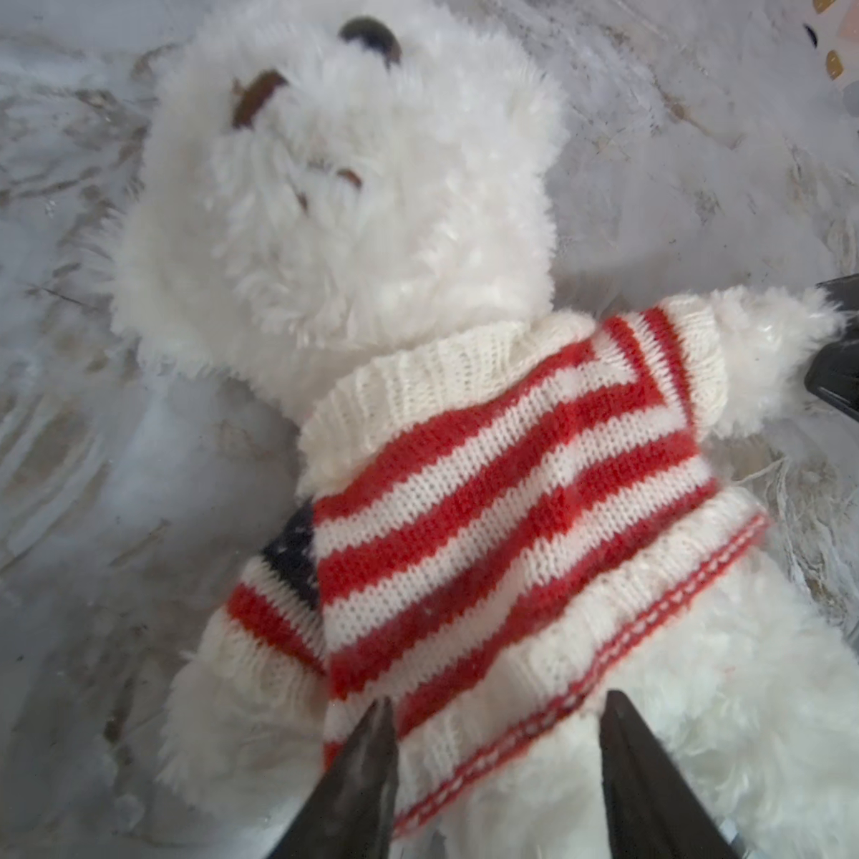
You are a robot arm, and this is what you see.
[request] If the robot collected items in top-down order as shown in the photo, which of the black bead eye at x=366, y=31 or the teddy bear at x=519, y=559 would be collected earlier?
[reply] The black bead eye.
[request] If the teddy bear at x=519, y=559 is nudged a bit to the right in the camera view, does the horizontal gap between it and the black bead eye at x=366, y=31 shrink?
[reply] No.
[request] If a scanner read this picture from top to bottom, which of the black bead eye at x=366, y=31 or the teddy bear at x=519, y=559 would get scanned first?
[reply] The black bead eye.
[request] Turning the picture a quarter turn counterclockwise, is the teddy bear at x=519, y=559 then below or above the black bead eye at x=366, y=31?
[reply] Above.
